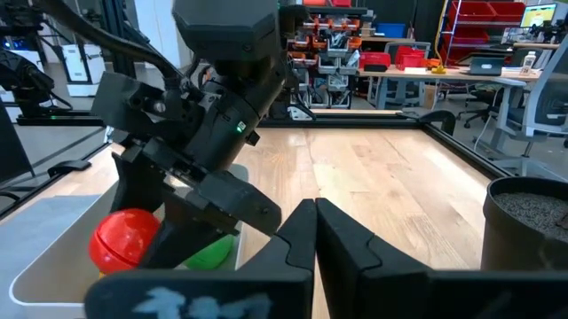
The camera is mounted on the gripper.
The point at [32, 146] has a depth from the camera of 244.7 cm.
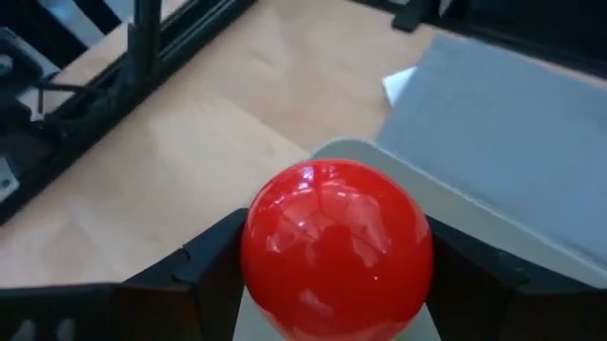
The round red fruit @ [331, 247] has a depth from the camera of 7.0 cm.
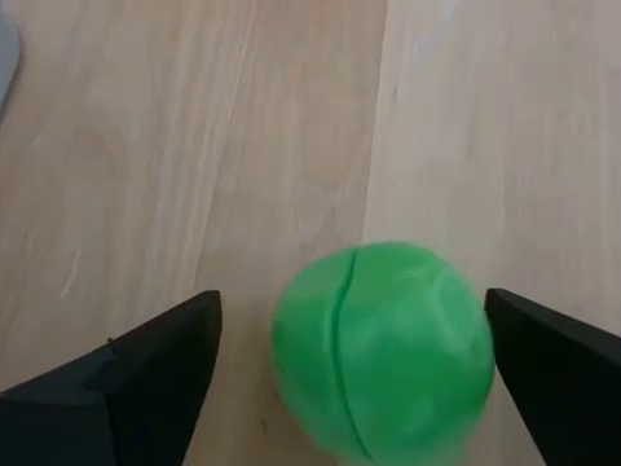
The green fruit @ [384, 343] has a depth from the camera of 8.0 cm.
